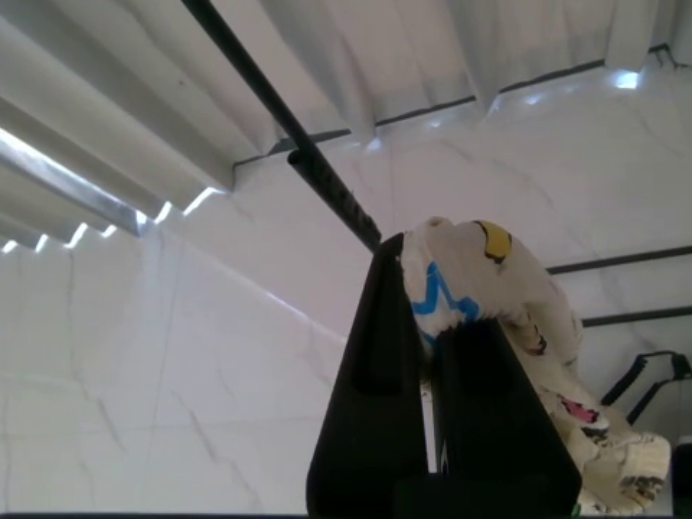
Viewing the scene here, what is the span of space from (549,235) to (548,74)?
1.696 ft

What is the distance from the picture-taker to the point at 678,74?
1.213 metres

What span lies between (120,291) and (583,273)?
1538 mm

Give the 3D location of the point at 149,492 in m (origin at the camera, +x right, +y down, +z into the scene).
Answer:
(-0.565, 0.673, 1.368)

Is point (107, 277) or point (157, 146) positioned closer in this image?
point (157, 146)

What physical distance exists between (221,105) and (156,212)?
523 mm

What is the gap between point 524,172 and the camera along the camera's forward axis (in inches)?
50.77

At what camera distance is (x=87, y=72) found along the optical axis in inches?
49.04

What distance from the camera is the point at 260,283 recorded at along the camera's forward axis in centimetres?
150.6

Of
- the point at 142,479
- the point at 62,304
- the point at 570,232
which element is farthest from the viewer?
the point at 62,304

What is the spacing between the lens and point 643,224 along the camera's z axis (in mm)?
1104

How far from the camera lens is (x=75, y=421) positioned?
5.207 feet

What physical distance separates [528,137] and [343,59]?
0.577 meters

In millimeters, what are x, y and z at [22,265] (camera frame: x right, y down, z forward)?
(-1352, 28, 2022)

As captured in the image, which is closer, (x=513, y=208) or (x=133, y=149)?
(x=513, y=208)

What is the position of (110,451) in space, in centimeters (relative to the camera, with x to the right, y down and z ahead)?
(-72.9, 59.9, 148.1)

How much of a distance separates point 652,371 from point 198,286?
1.331 m

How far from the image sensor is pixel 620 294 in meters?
1.064

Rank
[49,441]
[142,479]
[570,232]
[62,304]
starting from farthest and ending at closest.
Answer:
1. [62,304]
2. [49,441]
3. [142,479]
4. [570,232]

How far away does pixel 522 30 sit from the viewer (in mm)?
1256

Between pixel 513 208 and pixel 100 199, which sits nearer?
pixel 513 208

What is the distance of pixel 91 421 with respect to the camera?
5.116 ft

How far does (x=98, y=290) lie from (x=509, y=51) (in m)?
1.632
